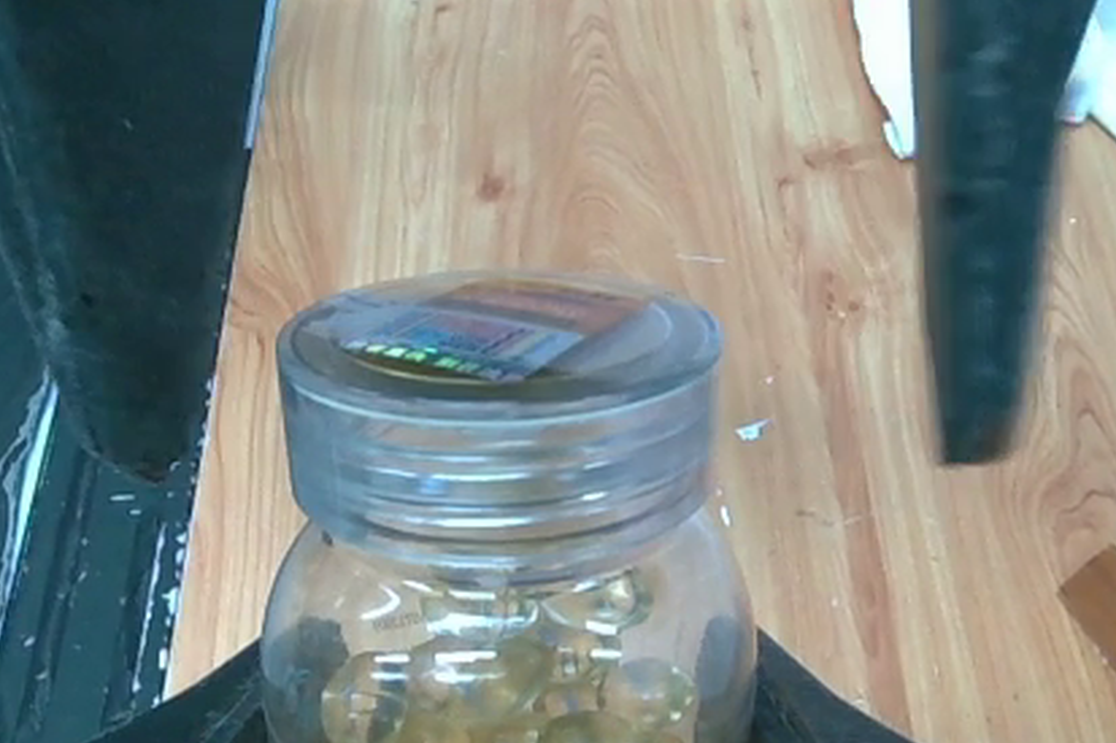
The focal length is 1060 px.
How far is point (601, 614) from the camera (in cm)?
8.6
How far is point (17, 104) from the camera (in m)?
0.089
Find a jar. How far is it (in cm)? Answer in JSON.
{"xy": [509, 641], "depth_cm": 8.5}
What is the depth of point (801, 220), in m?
0.497
